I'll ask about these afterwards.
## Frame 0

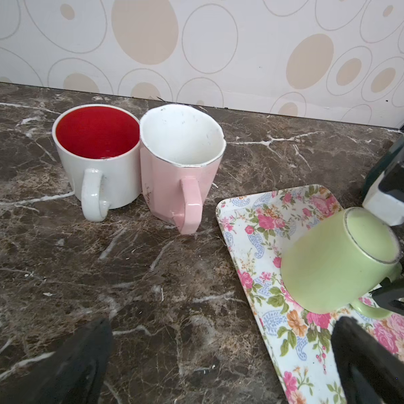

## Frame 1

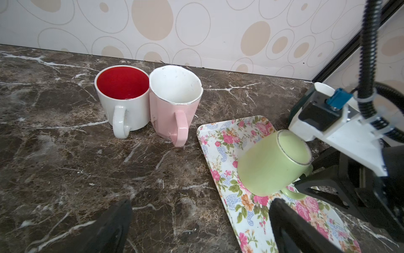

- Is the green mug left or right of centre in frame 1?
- right
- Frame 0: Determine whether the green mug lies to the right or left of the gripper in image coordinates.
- right
